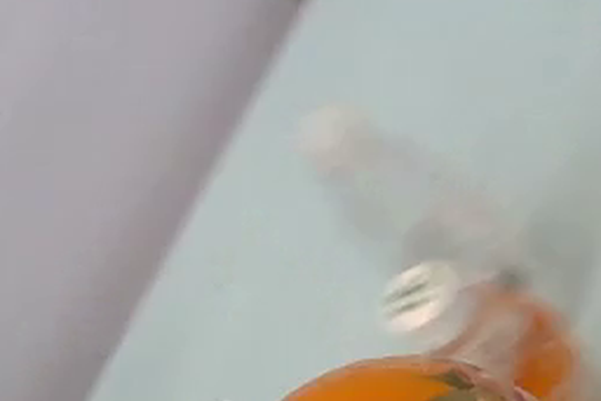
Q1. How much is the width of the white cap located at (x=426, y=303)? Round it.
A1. 3 centimeters

